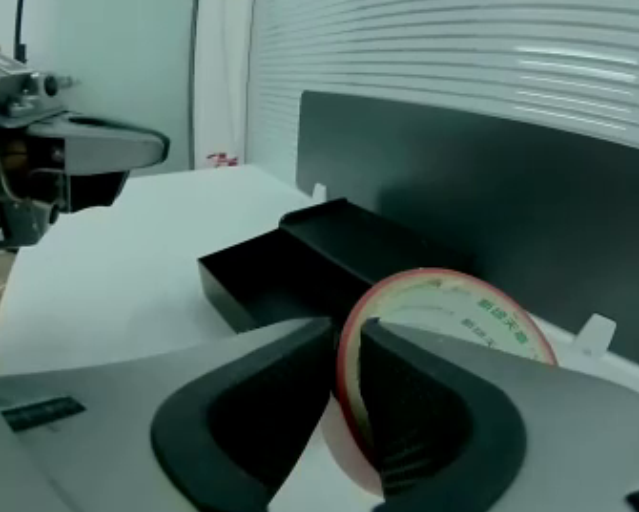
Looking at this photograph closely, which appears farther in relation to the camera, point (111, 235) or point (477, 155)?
point (111, 235)

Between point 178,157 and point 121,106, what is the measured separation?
1.518 ft

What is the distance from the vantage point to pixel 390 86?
1.430 feet

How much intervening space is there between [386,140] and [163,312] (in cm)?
40.3

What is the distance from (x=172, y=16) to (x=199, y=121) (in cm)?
64.8

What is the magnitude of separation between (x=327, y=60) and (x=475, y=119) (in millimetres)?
397

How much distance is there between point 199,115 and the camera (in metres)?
1.568

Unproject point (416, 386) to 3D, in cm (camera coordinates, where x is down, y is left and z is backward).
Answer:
(3.8, -2.6, -8.0)

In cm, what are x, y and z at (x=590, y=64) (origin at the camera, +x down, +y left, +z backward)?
(-20.0, -31.7, -19.7)

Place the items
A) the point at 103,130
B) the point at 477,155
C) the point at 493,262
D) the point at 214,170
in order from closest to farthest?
the point at 103,130
the point at 477,155
the point at 493,262
the point at 214,170

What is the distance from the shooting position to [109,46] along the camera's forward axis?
1143mm

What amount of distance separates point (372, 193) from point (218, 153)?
1.578m

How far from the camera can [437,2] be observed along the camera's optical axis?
12.01 inches

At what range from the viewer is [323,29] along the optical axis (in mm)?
512

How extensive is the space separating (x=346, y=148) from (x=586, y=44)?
1.367ft

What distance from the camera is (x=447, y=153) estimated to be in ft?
1.160

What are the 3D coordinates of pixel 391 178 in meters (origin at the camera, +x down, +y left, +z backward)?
(-0.123, -0.118, -0.448)

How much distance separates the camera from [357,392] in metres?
0.117

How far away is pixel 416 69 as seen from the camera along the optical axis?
1.254 ft

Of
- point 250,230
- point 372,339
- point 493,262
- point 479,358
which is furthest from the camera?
point 250,230

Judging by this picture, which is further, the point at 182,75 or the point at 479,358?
the point at 182,75

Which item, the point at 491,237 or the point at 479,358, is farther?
the point at 491,237

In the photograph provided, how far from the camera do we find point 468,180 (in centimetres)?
34.4
